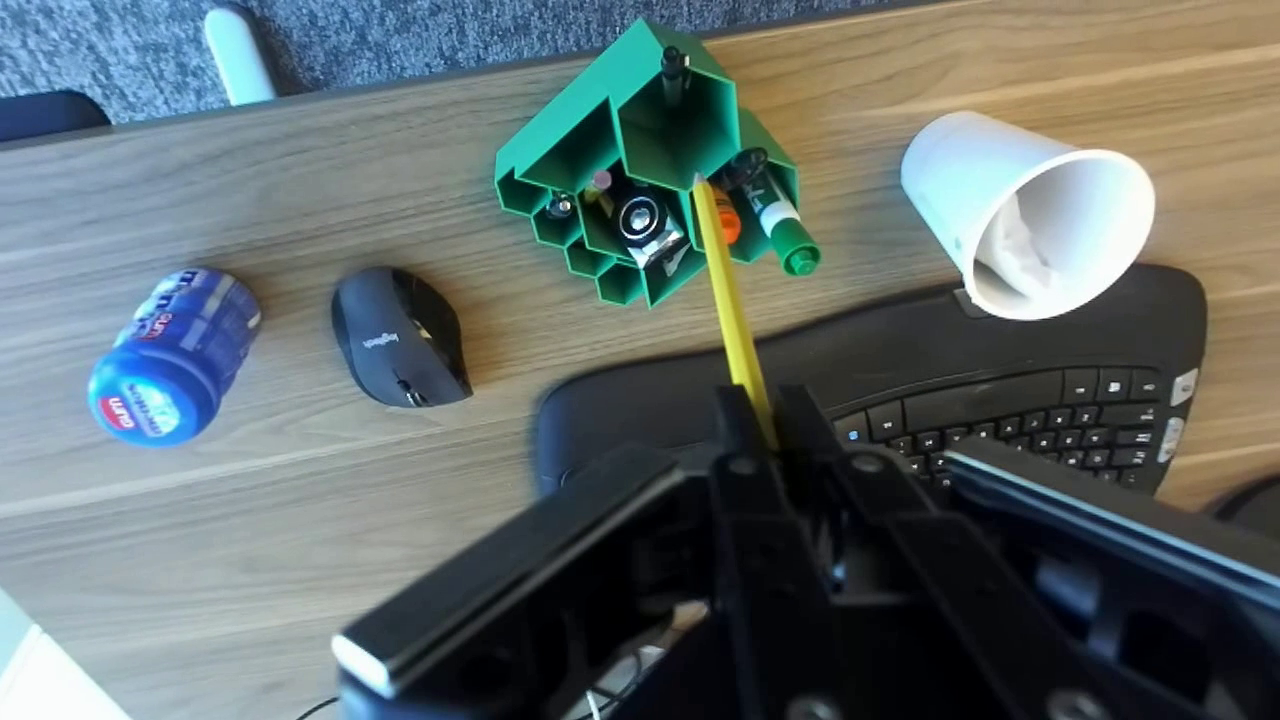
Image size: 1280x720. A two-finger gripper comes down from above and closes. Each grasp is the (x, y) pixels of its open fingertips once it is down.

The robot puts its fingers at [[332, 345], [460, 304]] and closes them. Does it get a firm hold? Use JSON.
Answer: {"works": true}

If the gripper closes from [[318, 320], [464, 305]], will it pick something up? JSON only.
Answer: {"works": true}

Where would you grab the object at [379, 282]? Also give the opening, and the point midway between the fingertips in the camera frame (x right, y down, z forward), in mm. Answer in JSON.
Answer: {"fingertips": [[333, 350], [470, 320]], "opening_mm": 87, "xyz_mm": [-146, -15, 452]}

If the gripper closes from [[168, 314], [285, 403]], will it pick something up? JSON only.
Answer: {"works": false, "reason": "slips"}

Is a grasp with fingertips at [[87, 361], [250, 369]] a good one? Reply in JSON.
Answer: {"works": true}

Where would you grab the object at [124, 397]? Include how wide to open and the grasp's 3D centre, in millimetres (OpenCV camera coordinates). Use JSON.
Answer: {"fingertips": [[90, 332], [245, 406]], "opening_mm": 77, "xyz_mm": [-237, 6, 374]}

